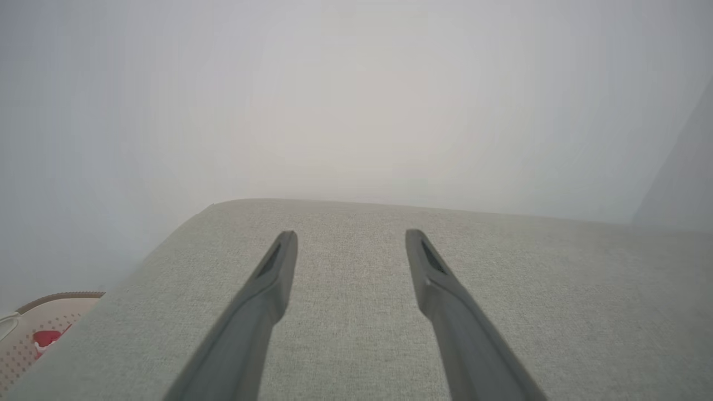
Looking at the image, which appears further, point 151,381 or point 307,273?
point 307,273

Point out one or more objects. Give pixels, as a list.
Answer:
- beige basket (23, 346)

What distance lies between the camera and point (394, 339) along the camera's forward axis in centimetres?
22.9

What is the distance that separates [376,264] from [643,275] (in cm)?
29.1

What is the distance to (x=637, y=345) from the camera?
0.22m

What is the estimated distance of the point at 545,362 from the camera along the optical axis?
211 millimetres

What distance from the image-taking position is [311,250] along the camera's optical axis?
1.086ft

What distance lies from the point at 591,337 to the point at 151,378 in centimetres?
36.3

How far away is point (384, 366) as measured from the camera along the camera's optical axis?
8.34 inches

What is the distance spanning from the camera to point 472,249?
32.4 cm

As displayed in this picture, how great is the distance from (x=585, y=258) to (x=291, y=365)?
0.34m

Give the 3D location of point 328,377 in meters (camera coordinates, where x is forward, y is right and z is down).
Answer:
(0.205, -0.020, 0.140)

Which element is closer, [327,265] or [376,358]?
[376,358]

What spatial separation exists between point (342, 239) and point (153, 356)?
0.21 m

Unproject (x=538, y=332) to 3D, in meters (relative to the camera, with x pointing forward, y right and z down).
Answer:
(0.231, 0.158, 0.120)

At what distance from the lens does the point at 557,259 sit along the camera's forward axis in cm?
30.6

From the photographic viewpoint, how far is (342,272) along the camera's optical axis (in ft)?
0.97
